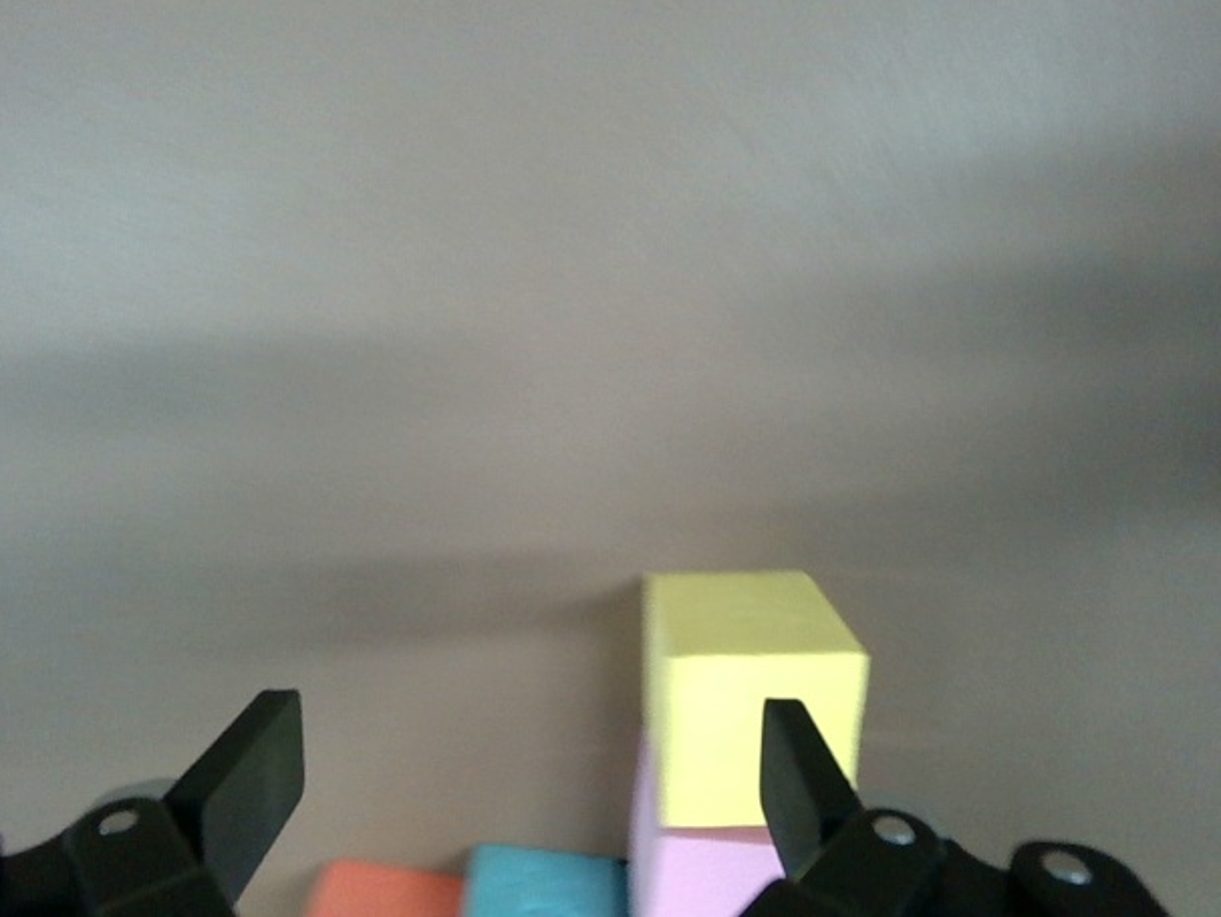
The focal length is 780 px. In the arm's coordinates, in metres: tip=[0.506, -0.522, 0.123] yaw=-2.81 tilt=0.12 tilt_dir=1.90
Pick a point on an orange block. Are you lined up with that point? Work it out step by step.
Orange block: at (355, 887)
Spot straight below the gripper: (554, 539)
Error right in the picture ≈ -0.084 m
Error up in the picture ≈ -0.142 m
Picture right, in the arm's axes = (cos(yaw), sin(yaw)) = (cos(-2.81), sin(-2.81)) = (-0.946, -0.326)
Picture up, in the arm's axes = (-sin(yaw), cos(yaw)) = (0.326, -0.946)
Move = error right × picture right + error up × picture up = -0.084 × (-0.946, -0.326) + (-0.142) × (0.326, -0.946) = (0.033, 0.162) m
Target = tip + move = (0.506, -0.522) + (0.033, 0.162) = (0.539, -0.360) m
Length of the move = √(0.033² + 0.162²) = 0.165 m
Lined up (within 0.02 m)? 0.165 ≥ 0.02, so no
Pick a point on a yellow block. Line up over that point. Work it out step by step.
Yellow block: at (734, 643)
Spot straight below the gripper: (554, 539)
Error right in the picture ≈ 0.056 m
Error up in the picture ≈ -0.015 m
Picture right, in the arm's axes = (cos(yaw), sin(yaw)) = (cos(-2.81), sin(-2.81)) = (-0.946, -0.326)
Picture up, in the arm's axes = (-sin(yaw), cos(yaw)) = (0.326, -0.946)
Move = error right × picture right + error up × picture up = 0.056 × (-0.946, -0.326) + (-0.015) × (0.326, -0.946) = (-0.058, -0.004) m
Target = tip + move = (0.506, -0.522) + (-0.058, -0.004) = (0.448, -0.526) m
Length of the move = √((-0.058)² + (-0.004)²) = 0.058 m
Lined up to begin with (within 0.02 m)? 0.058 ≥ 0.02, so no
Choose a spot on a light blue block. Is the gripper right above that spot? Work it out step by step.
Light blue block: at (516, 881)
Spot straight below the gripper: (554, 539)
Error right in the picture ≈ -0.018 m
Error up in the picture ≈ -0.135 m
Picture right, in the arm's axes = (cos(yaw), sin(yaw)) = (cos(-2.81), sin(-2.81)) = (-0.946, -0.326)
Picture up, in the arm's axes = (-sin(yaw), cos(yaw)) = (0.326, -0.946)
Move = error right × picture right + error up × picture up = -0.018 × (-0.946, -0.326) + (-0.135) × (0.326, -0.946) = (-0.027, 0.134) m
Target = tip + move = (0.506, -0.522) + (-0.027, 0.134) = (0.479, -0.388) m
Length of the move = √((-0.027)² + 0.134²) = 0.137 m
Lined up (within 0.02 m)? 0.137 ≥ 0.02, so no
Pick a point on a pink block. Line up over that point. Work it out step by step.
Pink block: at (686, 871)
Spot straight below the gripper: (554, 539)
Error right in the picture ≈ 0.041 m
Error up in the picture ≈ -0.091 m
Picture right, in the arm's axes = (cos(yaw), sin(yaw)) = (cos(-2.81), sin(-2.81)) = (-0.946, -0.326)
Picture up, in the arm's axes = (-sin(yaw), cos(yaw)) = (0.326, -0.946)
Move = error right × picture right + error up × picture up = 0.041 × (-0.946, -0.326) + (-0.091) × (0.326, -0.946) = (-0.068, 0.073) m
Target = tip + move = (0.506, -0.522) + (-0.068, 0.073) = (0.438, -0.449) m
Length of the move = √((-0.068)² + 0.073²) = 0.100 m
Lined up to begin with (within 0.02 m)? 0.100 ≥ 0.02, so no
